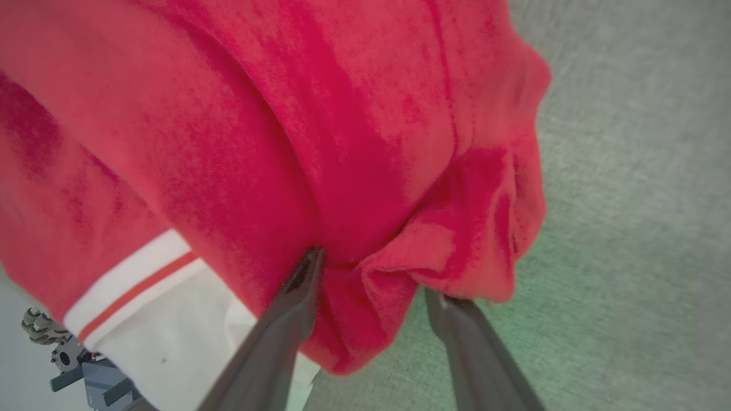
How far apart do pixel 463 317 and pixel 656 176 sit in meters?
0.07

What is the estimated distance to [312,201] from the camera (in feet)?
0.31

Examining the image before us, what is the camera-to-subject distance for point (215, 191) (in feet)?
0.29

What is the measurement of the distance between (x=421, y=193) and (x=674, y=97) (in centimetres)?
7.7

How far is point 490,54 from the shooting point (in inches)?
2.99

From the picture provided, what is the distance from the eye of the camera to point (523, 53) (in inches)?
2.95

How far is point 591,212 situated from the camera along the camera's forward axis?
87 mm

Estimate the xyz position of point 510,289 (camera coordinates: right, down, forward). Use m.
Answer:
(0.045, 0.026, 0.085)

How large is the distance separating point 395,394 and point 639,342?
0.293ft

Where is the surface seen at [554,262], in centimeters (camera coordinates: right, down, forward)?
(6.3, 1.9, 9.2)

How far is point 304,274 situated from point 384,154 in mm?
44

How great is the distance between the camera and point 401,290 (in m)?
0.09

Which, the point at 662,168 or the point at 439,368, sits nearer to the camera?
the point at 662,168

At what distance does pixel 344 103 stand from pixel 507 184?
0.05 m

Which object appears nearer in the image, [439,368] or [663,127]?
[663,127]

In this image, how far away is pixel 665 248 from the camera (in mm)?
84

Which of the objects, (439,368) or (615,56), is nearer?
(615,56)

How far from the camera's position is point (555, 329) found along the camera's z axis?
9.6 centimetres

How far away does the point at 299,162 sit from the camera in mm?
92

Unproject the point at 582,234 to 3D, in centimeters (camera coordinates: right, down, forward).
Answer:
(7.0, 1.0, 8.9)
